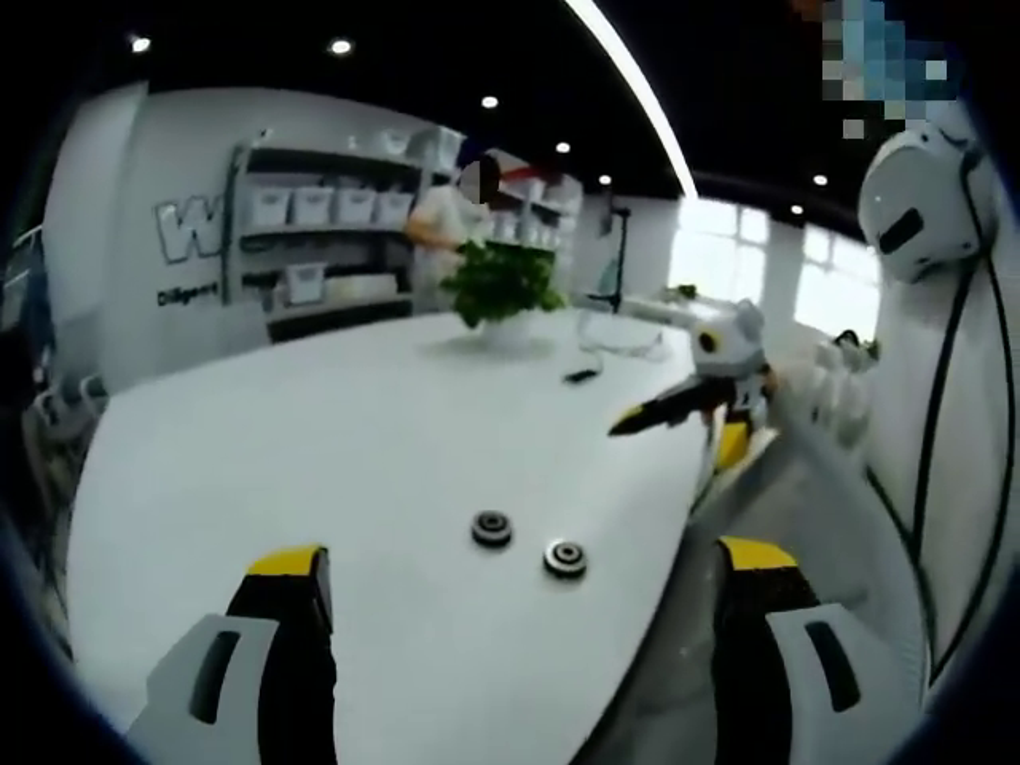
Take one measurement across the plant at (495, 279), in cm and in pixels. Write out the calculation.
Physical size ~ 30.0 cm
Edge pixels: (447, 290), (552, 268)
Apparent size = sqrt((552 - 447)**2 + (290 - 268)**2) = 107 px
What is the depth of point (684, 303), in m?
3.79
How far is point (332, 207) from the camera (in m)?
1.80
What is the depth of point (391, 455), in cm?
45.4
